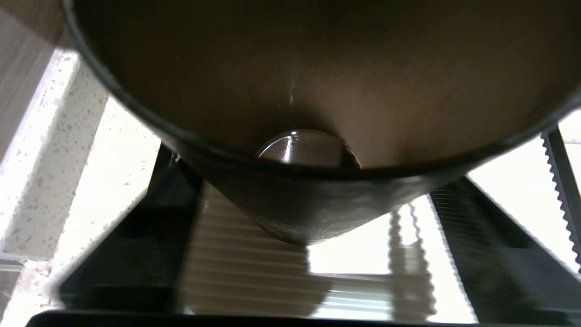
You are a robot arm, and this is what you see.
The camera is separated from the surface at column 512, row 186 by 139 millimetres.
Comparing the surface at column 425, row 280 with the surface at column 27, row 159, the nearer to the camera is the surface at column 425, row 280.
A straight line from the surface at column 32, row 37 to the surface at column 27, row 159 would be 83 millimetres long.
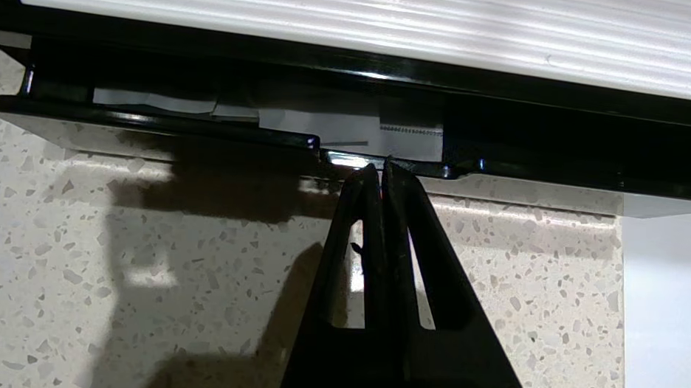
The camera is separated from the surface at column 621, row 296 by 188 millimetres.
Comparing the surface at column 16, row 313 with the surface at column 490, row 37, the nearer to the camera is the surface at column 490, row 37.
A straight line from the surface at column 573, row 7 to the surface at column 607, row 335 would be 126 millimetres long.
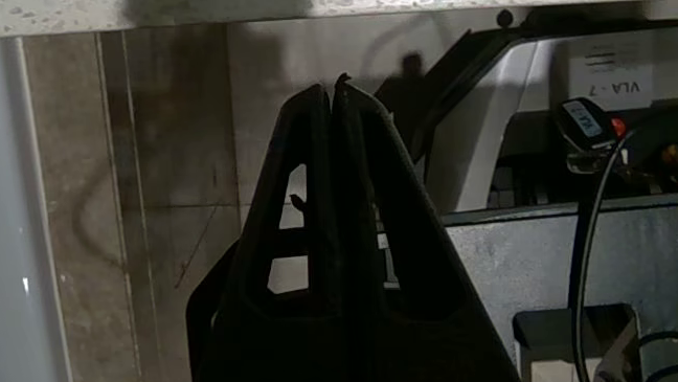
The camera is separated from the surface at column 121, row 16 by 248 millimetres.
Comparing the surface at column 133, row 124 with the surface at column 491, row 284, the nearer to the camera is the surface at column 491, row 284.
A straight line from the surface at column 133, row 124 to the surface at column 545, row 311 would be 452 millimetres long.
